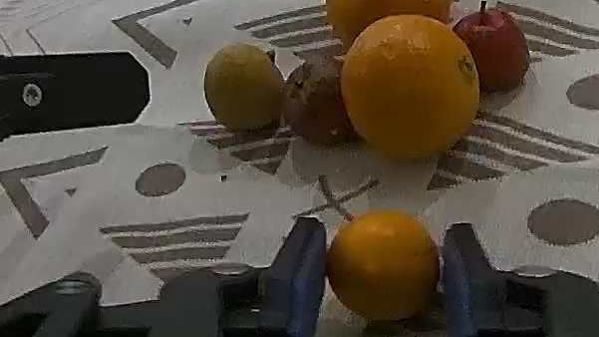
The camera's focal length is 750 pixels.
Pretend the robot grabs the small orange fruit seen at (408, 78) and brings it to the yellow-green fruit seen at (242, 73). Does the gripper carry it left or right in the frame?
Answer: left
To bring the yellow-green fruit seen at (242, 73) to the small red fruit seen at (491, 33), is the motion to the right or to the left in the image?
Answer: right
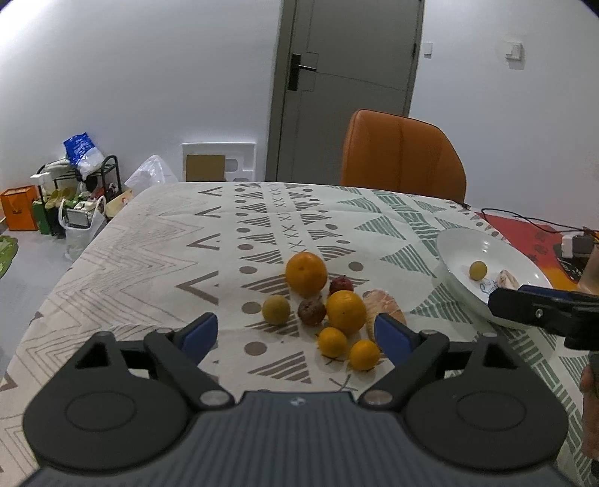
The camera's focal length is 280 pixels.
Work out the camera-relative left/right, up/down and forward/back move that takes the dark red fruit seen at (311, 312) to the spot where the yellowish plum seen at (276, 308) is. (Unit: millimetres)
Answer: left: 31 mm, then up: 3 mm, then back: 4 mm
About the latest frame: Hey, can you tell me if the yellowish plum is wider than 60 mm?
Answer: no
